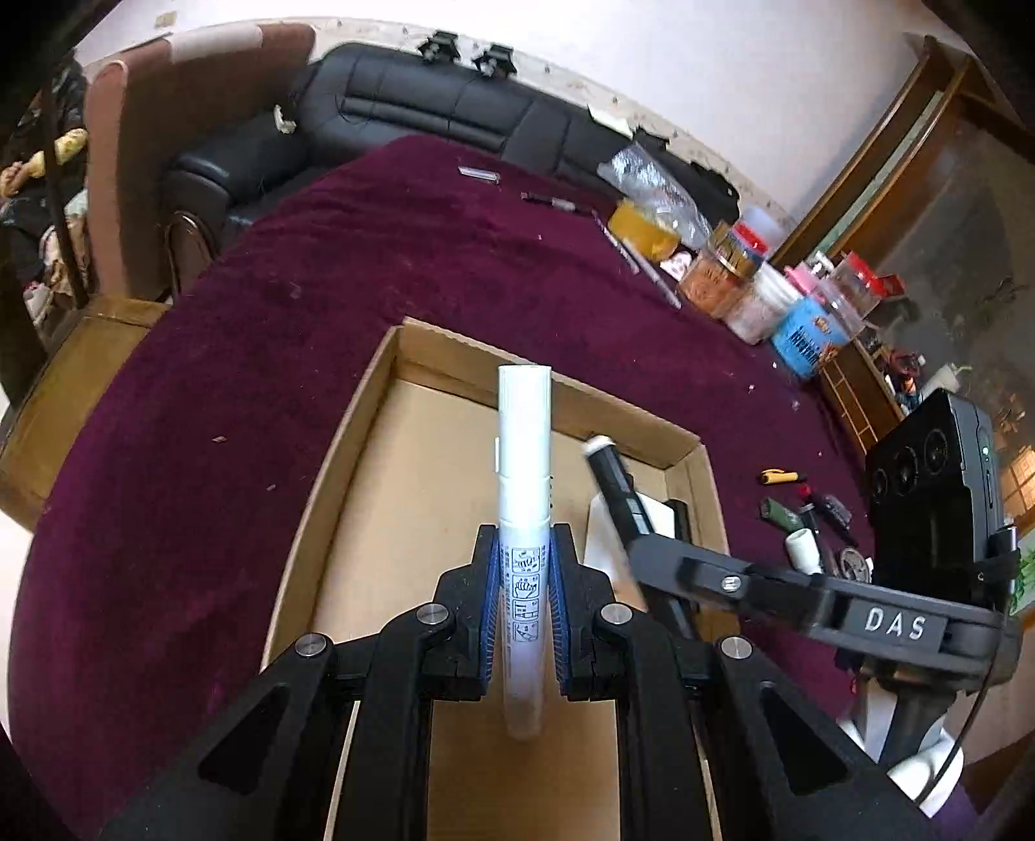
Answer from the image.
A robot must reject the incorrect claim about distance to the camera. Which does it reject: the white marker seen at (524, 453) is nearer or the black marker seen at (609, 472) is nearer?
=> the black marker is nearer
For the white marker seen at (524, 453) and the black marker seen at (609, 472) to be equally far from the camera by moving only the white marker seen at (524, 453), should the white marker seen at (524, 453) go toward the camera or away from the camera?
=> away from the camera
